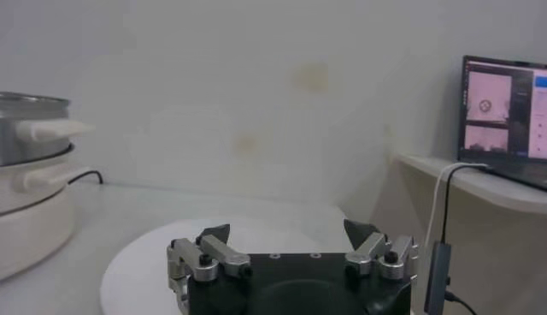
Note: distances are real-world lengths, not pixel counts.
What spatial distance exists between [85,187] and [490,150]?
3.191 feet

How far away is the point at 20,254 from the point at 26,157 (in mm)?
125

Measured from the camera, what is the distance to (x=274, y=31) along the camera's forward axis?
66.8 centimetres

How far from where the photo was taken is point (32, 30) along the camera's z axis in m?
0.664

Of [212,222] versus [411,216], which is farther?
[411,216]

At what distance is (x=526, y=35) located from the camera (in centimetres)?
69.2

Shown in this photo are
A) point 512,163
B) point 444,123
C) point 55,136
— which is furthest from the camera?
point 444,123

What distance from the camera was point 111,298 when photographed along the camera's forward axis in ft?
1.009

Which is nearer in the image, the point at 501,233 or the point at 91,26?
the point at 91,26

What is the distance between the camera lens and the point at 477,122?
2.142ft

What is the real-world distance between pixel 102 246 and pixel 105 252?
18mm

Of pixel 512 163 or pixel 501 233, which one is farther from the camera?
pixel 501 233

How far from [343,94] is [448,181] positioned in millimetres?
319

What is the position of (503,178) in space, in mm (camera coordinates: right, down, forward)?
(416, 29, 508)

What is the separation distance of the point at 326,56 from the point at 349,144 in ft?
0.741

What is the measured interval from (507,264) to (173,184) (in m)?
0.931

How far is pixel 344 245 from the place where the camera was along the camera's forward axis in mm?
536

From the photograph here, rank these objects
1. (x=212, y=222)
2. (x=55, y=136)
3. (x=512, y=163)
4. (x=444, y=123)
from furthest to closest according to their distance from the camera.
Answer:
(x=444, y=123), (x=512, y=163), (x=212, y=222), (x=55, y=136)

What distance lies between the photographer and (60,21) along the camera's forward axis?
66.3 centimetres

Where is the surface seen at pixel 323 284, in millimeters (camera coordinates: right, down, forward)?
(24, 60, 138)

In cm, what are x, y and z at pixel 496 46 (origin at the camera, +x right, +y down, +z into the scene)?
(54.9, -28.8, 69.4)

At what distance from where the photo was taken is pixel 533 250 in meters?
0.757

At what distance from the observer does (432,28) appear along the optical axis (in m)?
0.679
